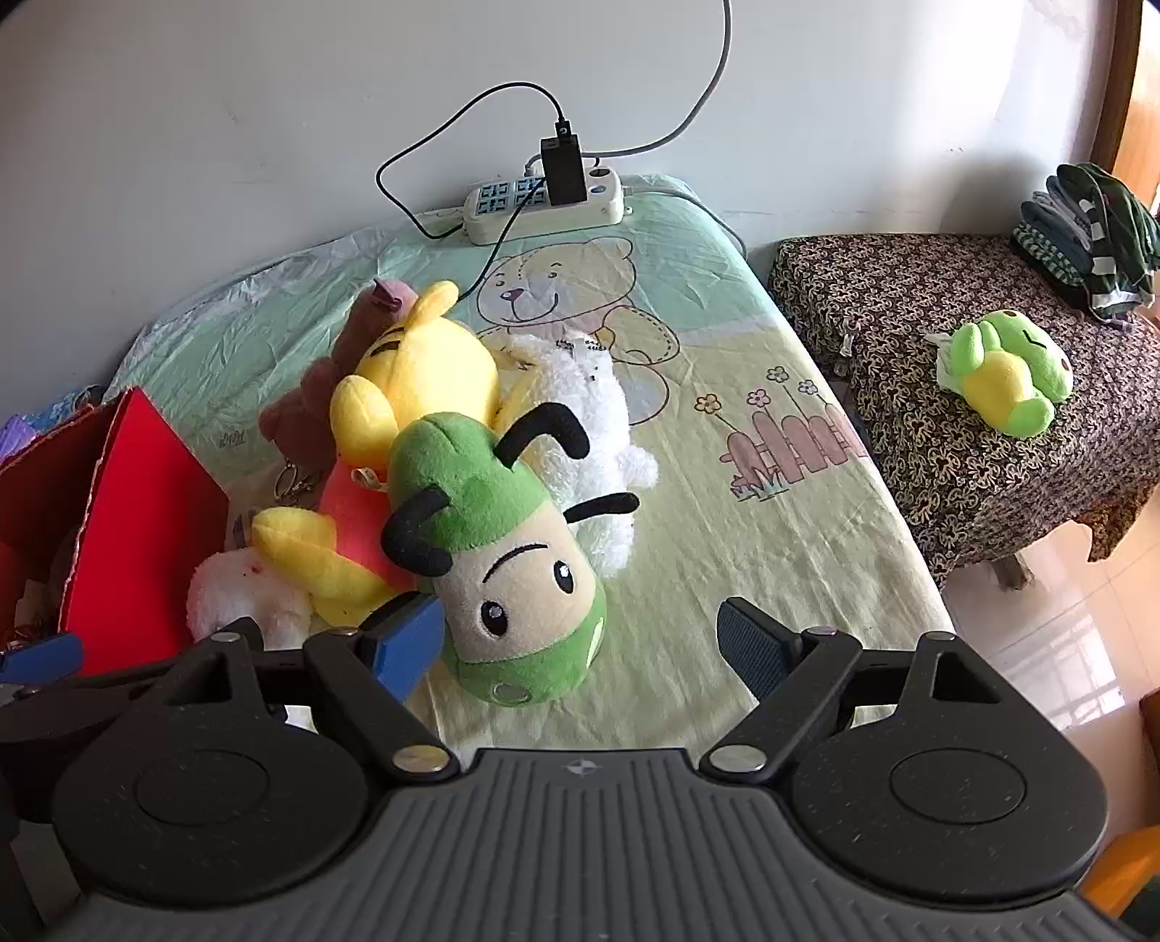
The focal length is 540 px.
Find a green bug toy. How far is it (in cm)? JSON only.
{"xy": [477, 524], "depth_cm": 20.4}
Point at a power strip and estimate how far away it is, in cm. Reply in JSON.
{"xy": [489, 204], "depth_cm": 51.2}
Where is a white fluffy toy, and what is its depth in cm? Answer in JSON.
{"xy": [235, 583], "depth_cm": 22.6}
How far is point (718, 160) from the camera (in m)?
0.59
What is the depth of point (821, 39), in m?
0.46
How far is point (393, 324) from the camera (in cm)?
26.5
